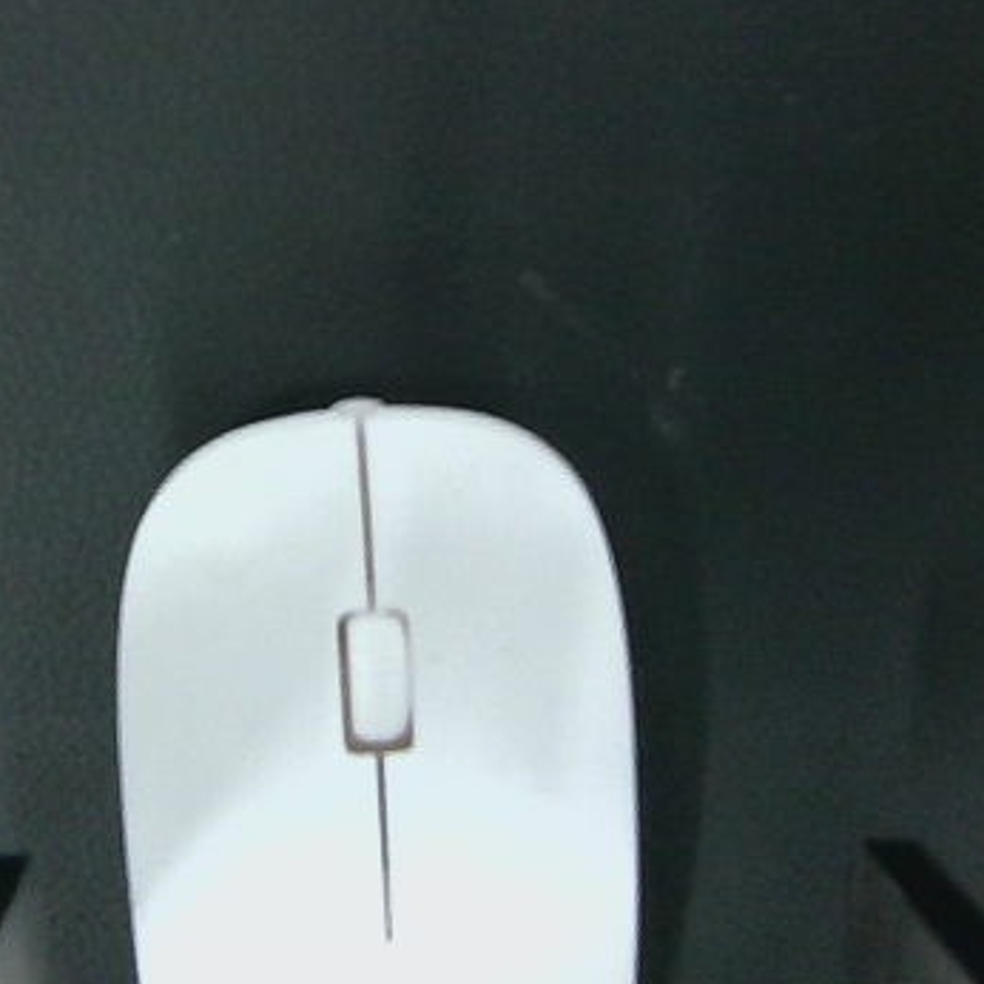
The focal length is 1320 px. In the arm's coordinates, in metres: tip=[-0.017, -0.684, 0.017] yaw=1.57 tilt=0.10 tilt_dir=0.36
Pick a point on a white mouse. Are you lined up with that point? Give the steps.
White mouse: pixel (379, 735)
Going straight down, the gripper lands at: (435, 877)
Offset right in the image ≈ -0.007 m
Offset up in the image ≈ 0.024 m
Image right, in the arm's axes = (cos(yaw), sin(yaw)) = (cos(1.57), sin(1.57)) = (0.001, 1.000)
Image up, in the arm's axes = (-sin(yaw), cos(yaw)) = (-1.000, 0.001)
Move = offset right × image right + offset up × image up = -0.007 × (0.001, 1.000) + 0.024 × (-1.000, 0.001) = (-0.024, -0.007) m
Target = tip + move = (-0.017, -0.684) + (-0.024, -0.007) = (-0.041, -0.691) m
Length of the move = √((-0.024)² + (-0.007)²) = 0.025 m
Lined up (within 0.02 m)? 0.025 ≥ 0.02, so no
